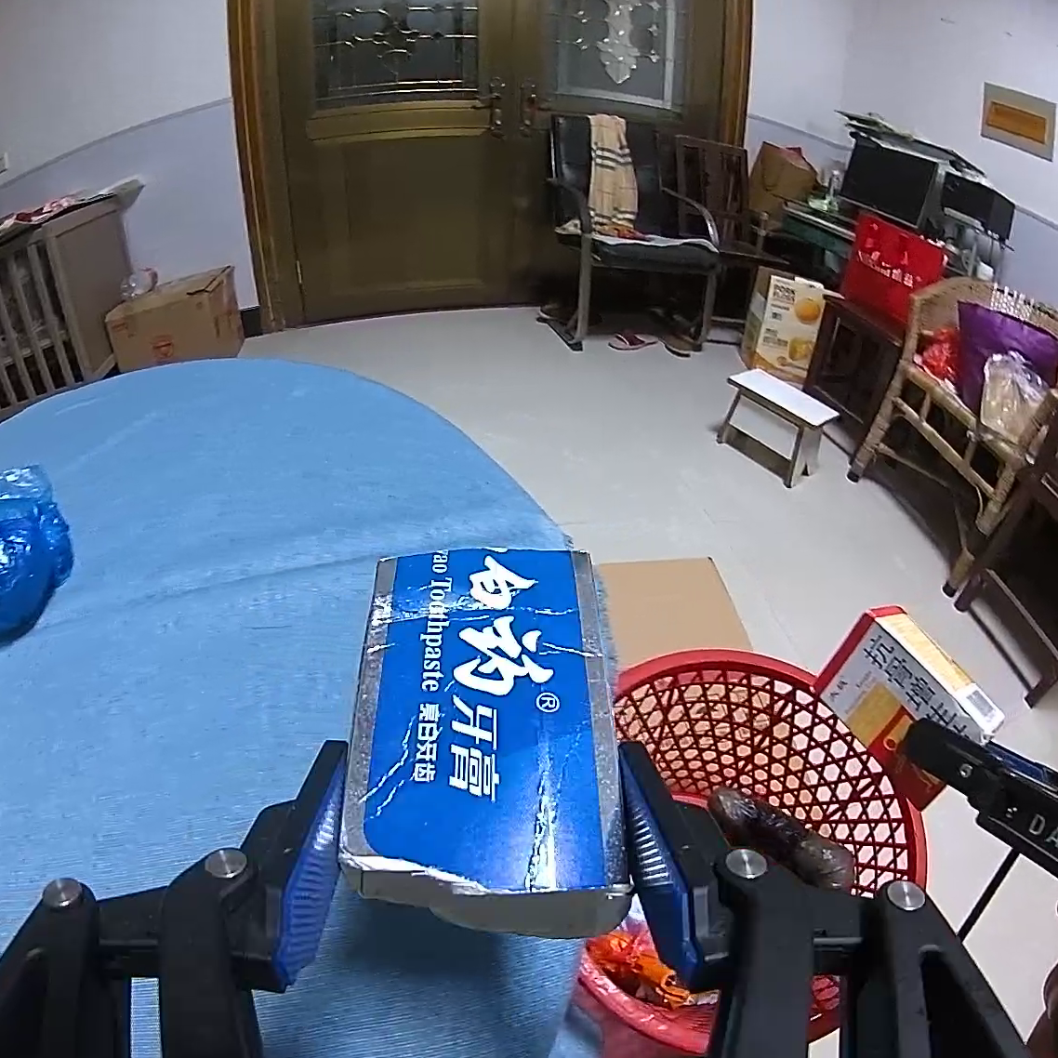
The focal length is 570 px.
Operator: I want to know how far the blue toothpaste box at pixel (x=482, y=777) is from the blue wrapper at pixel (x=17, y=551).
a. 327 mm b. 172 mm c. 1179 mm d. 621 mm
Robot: a
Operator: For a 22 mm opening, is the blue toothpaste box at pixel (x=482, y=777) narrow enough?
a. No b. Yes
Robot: a
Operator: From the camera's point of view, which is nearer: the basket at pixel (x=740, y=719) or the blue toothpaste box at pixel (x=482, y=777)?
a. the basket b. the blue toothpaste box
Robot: b
